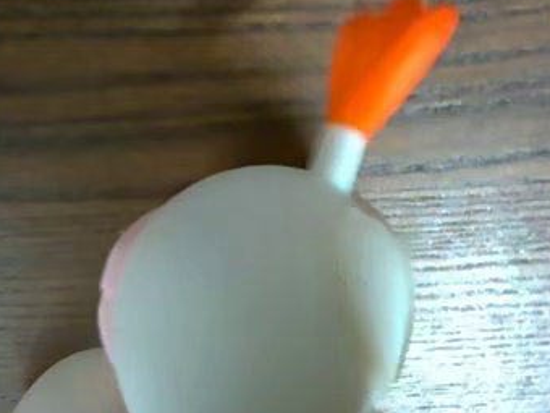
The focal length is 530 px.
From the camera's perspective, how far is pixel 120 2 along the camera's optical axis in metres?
0.085

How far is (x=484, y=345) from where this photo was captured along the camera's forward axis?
115mm

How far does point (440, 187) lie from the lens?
10.2 centimetres

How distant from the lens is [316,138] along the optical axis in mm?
96

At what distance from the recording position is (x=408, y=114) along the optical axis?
96 millimetres

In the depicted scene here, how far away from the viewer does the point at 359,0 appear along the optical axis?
8.9cm

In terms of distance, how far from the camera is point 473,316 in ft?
0.368

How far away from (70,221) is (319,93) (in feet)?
0.171

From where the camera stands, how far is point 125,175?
0.313ft

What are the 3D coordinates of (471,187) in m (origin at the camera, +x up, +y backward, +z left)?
(0.004, -0.102, -0.036)

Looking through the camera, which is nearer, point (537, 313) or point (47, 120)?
point (47, 120)

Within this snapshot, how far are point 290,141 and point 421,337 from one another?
2.01 inches

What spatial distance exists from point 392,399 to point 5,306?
0.085m

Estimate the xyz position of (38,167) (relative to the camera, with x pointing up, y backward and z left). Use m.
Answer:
(0.007, -0.093, 0.044)

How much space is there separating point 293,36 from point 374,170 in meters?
0.029

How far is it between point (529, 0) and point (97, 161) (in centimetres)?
7.9

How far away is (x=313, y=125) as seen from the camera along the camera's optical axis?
0.312ft

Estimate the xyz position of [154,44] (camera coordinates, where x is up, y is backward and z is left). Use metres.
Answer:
(0.027, -0.088, 0.021)

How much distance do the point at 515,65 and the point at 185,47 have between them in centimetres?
5.7
